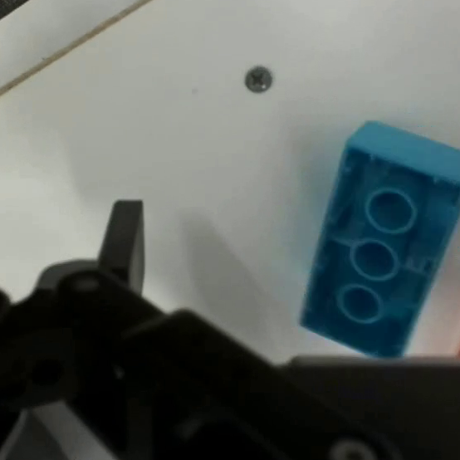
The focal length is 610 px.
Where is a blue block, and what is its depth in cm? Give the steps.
Position in the image: (403, 181)
Edges: (324, 222), (440, 260)
Apparent span = sqrt((440 - 324)**2 + (260 - 222)**2) = 122 px
True span ~ 3.1 cm
Distance = focal length * true span / apparent span = 610 * 3.1 / 122 = 15.5 cm
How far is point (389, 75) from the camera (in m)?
0.17
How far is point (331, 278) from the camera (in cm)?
17.4
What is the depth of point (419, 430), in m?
0.08
